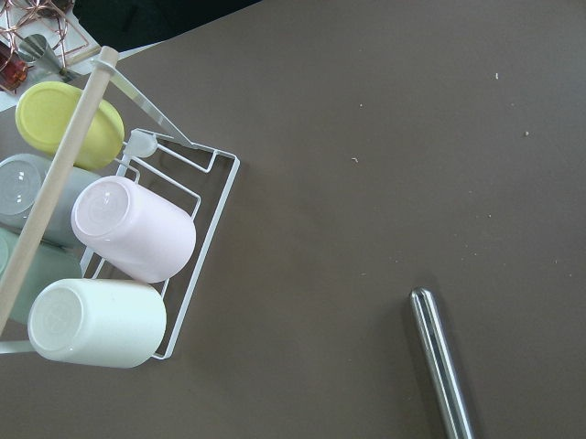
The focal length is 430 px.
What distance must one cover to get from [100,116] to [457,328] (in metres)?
0.384

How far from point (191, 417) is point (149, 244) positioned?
20.5 cm

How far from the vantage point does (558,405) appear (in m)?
0.385

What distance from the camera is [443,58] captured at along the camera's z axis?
0.470m

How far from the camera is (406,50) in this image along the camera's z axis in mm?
478

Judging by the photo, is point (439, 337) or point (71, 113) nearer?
point (71, 113)

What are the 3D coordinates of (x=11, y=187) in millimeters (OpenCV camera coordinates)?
(-217, -27, 327)

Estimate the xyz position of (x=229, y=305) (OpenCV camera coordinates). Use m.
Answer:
(-0.067, 0.088, 0.448)

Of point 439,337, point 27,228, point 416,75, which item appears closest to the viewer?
point 27,228

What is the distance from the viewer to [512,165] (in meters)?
0.435

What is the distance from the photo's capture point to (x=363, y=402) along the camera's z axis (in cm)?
41.0

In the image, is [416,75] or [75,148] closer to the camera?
[75,148]

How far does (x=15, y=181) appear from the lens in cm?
32.8

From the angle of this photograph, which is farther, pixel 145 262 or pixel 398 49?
pixel 398 49

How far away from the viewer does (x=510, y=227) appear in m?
0.423

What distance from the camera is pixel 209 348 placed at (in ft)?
1.449

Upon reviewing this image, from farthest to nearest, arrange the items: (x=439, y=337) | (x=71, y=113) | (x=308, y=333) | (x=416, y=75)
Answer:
(x=416, y=75), (x=308, y=333), (x=439, y=337), (x=71, y=113)

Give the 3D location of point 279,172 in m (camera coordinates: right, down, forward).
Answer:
(-0.015, -0.055, 0.471)

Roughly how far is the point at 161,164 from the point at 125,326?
22.5cm

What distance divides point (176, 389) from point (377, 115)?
360mm

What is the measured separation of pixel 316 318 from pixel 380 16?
350mm

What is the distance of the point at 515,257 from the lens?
0.417 m

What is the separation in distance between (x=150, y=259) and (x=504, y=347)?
1.088ft
